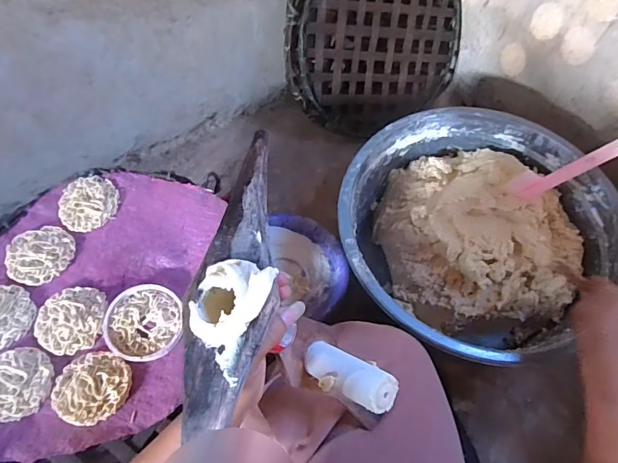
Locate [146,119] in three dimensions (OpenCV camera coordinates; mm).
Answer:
(-299, -206, 805)

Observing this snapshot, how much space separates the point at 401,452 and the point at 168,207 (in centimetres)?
40.6

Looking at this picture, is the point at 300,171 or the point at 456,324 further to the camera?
the point at 300,171

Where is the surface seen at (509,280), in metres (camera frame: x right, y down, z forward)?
(0.292, 0.073, 0.629)

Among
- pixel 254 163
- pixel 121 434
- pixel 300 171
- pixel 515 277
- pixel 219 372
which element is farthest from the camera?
pixel 300 171

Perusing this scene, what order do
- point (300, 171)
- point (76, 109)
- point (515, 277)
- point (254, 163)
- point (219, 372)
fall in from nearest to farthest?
point (219, 372) → point (254, 163) → point (515, 277) → point (76, 109) → point (300, 171)

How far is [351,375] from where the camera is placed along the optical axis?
0.350 metres

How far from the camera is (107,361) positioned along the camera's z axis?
47.2 cm

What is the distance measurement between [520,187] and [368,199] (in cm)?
24.0

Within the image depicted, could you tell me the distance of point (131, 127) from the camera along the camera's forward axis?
806mm

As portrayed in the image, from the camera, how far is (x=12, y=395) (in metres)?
0.451

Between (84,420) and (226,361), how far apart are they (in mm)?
280

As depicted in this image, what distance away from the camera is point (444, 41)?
898mm

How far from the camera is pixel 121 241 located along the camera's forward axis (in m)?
0.549

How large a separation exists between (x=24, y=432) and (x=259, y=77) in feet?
2.288

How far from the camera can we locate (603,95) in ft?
2.342

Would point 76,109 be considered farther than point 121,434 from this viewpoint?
Yes

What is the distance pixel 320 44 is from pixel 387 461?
0.663 meters

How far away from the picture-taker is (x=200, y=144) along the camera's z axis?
35.23 inches

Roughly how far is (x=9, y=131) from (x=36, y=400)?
18.13 inches

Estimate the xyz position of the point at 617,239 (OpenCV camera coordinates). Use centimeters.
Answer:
(44.7, 1.2, 62.6)

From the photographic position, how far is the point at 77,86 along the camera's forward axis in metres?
0.703
